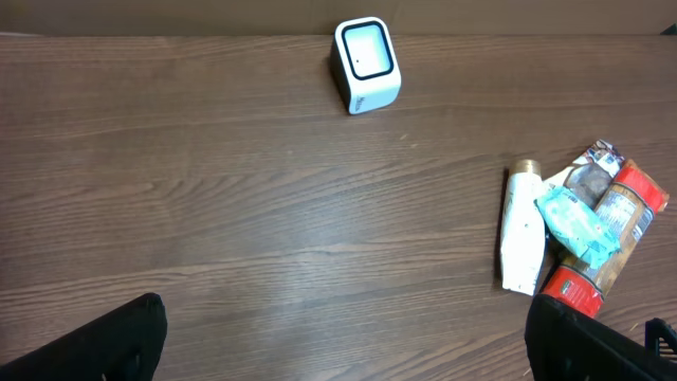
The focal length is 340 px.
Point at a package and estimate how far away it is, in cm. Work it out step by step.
Pixel: (588, 175)
Edge pixels: (574, 160), (601, 196)
Size in the image = √((601 - 574)² + (196 - 160)²) = 45 px
Actual size ≈ 7.4 cm
Distance from the camera = focal length · actual size / size in the image = 340 · 7.4 / 45 = 55.9 cm
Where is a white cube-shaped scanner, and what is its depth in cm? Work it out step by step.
Pixel: (363, 61)
Edge pixels: (351, 21), (376, 108)
Size in the image = √((376 - 351)² + (108 - 21)²) = 91 px
Actual size ≈ 13.9 cm
Distance from the camera = focal length · actual size / size in the image = 340 · 13.9 / 91 = 51.9 cm
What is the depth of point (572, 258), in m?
0.527
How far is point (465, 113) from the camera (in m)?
0.621
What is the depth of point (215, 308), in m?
0.454
